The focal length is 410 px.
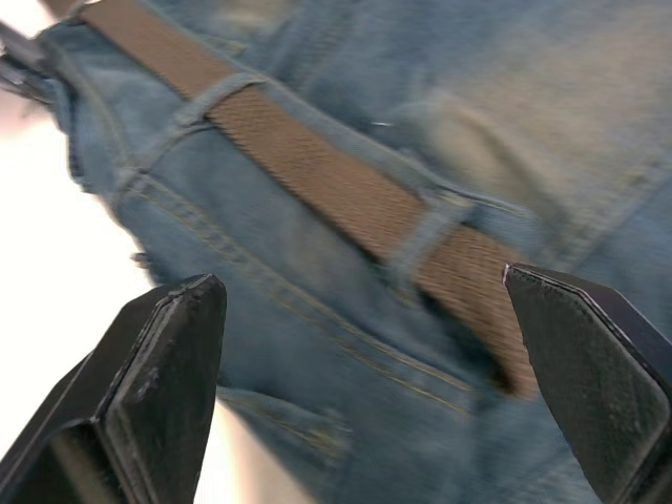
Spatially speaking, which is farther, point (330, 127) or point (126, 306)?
point (330, 127)

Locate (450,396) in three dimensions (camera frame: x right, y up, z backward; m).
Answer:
(0.042, -0.054, -0.151)

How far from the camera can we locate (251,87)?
21.7 centimetres

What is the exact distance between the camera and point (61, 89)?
0.259 m

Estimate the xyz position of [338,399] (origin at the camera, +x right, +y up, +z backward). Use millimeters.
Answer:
(1, -62, -168)

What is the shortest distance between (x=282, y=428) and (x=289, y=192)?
0.340ft

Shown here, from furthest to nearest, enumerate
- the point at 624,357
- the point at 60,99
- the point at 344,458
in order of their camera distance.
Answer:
the point at 60,99
the point at 344,458
the point at 624,357

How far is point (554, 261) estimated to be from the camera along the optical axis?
0.560 ft

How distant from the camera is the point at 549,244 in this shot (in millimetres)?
173

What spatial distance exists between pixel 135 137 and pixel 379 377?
17.5 centimetres

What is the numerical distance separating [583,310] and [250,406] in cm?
14.3

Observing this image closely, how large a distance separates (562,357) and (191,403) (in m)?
0.070

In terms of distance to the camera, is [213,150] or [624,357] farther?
[213,150]

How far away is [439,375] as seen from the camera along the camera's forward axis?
0.154 m

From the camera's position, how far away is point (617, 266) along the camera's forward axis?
0.170m

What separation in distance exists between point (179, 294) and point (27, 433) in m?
0.031

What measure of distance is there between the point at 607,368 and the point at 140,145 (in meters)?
0.221

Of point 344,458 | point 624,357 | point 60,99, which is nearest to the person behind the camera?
point 624,357

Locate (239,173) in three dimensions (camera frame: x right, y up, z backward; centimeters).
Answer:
(-4.7, 3.7, -20.1)

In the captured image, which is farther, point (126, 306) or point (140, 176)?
point (140, 176)

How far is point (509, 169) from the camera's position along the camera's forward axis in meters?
0.197

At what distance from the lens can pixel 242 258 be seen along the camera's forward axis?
0.192m

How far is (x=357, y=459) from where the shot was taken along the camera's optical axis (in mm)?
161
